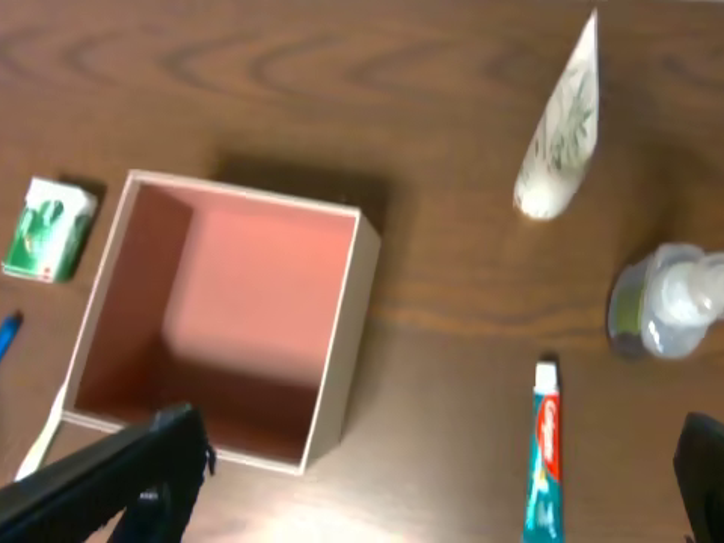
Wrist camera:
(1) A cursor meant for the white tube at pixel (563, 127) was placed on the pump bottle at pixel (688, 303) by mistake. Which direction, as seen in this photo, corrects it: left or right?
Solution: left
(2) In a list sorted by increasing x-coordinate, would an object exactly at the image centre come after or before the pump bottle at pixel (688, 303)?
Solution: before
